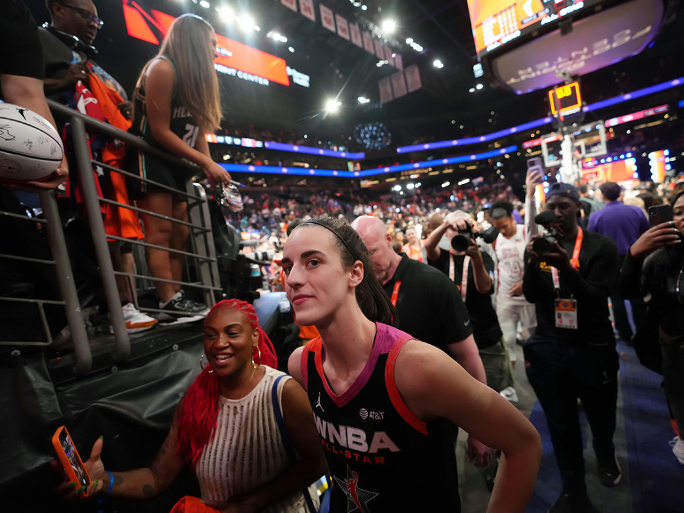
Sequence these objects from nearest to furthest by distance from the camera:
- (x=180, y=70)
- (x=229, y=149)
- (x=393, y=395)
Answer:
(x=393, y=395), (x=180, y=70), (x=229, y=149)

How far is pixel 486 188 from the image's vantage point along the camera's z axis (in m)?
34.0

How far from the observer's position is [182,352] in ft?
6.89

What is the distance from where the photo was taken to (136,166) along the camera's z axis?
7.52 feet

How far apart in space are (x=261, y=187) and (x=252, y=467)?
26.9 m

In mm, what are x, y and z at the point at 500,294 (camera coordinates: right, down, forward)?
(2074, 487, 4364)

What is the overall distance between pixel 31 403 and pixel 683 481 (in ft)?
13.4

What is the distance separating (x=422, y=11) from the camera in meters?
14.2

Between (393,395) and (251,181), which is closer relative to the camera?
(393,395)

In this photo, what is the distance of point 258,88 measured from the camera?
21660mm

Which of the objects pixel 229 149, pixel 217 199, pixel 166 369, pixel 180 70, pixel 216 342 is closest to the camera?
pixel 216 342

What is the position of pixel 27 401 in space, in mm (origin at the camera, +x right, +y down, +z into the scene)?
(-1273, 588, 1414)

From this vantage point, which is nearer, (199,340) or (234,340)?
(234,340)

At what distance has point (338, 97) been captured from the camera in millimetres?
24437

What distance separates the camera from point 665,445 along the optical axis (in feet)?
9.36

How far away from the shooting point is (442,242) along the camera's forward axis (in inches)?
183

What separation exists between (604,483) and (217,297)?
128 inches

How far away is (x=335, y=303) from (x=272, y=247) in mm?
6791

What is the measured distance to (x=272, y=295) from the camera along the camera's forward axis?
3.35 metres

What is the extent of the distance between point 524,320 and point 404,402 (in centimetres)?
367

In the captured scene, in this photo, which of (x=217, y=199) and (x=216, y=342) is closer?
(x=216, y=342)

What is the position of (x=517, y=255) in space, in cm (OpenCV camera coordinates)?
(216, -1, 410)

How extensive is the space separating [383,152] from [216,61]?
25.0 metres
